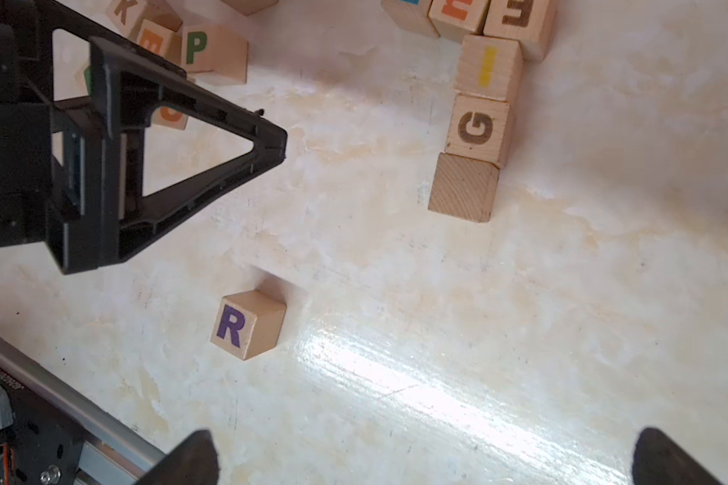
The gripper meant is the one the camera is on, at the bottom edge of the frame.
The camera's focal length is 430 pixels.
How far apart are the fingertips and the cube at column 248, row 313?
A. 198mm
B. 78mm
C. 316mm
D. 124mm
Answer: A
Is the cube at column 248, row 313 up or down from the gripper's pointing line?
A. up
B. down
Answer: B
